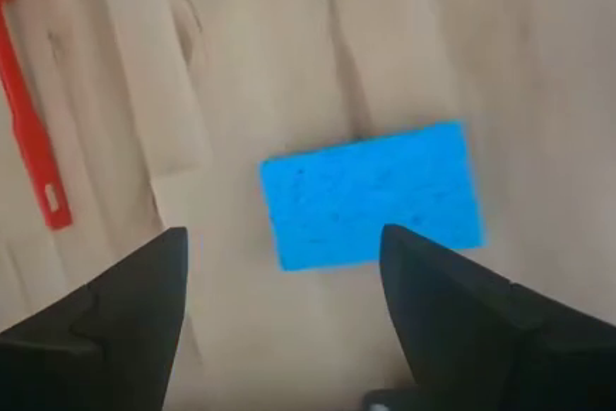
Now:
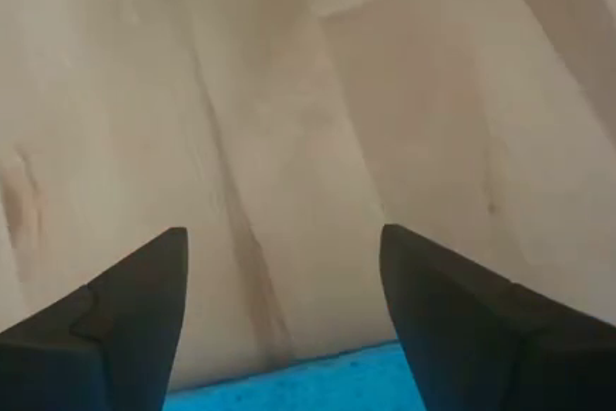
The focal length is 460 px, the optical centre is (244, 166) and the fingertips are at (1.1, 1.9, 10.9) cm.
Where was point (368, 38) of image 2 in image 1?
out of view
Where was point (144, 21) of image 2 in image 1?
out of view
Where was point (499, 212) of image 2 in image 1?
[529, 41]
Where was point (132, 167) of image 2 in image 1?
[265, 10]
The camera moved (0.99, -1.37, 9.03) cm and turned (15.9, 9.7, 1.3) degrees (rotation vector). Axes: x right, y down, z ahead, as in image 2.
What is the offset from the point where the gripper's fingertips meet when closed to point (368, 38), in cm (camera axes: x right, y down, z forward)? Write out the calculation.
Same point in image 1: out of view, so can't triangulate
Depth ≈ 16.6 cm
Right of the camera = (x - centre x) * depth / focal length = (368 - 244) * 16.6 / 460 = 4.5 cm
Down from the camera = (y - centre y) * depth / focal length = (38 - 166) * 16.6 / 460 = -4.6 cm
Offset = (right, down, depth) - fingertips = (4.5, -4.6, 16.6) - (1.1, 1.9, 10.9) = (3.4, -6.5, 5.7) cm
Is that point where the fingertips would close? no
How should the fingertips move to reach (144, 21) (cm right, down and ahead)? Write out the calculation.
Same point in image 1: out of view, so can't triangulate
Depth ≈ 18.1 cm
Right of the camera = (x - centre x) * depth / focal length = (144 - 244) * 18.1 / 460 = -3.9 cm
Down from the camera = (y - centre y) * depth / focal length = (21 - 166) * 18.1 / 460 = -5.7 cm
Offset = (right, down, depth) - fingertips = (-3.9, -5.7, 18.1) - (1.1, 1.9, 10.9) = (-5.0, -7.6, 7.2) cm
Is that point where the fingertips would close? no
